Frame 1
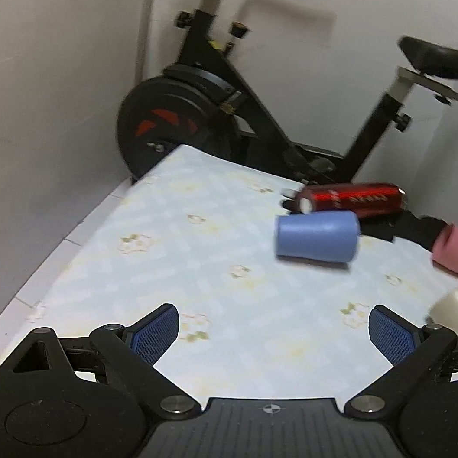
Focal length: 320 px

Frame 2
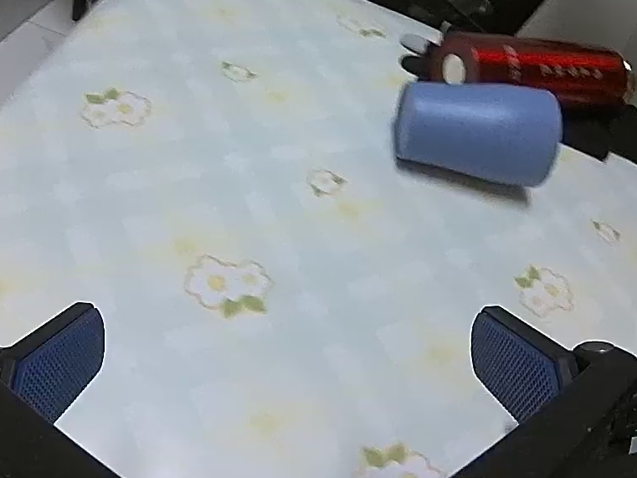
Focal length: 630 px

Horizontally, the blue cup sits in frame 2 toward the right.
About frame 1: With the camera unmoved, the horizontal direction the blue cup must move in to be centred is left.
